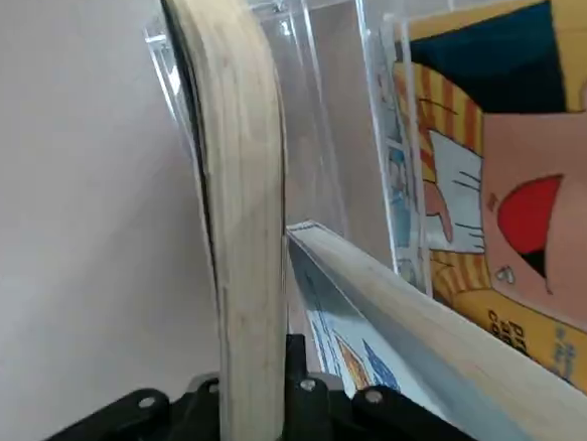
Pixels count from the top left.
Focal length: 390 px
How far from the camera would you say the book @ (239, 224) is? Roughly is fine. It's about 7 cm away.
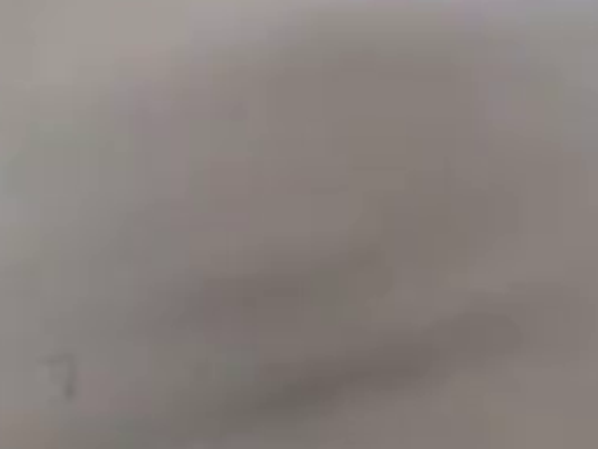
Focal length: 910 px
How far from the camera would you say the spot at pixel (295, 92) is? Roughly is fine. It's about 37 cm away.
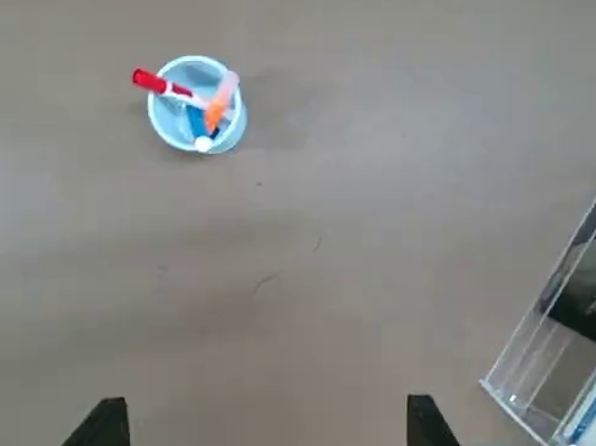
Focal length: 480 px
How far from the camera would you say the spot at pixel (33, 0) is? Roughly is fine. It's about 55 cm away.
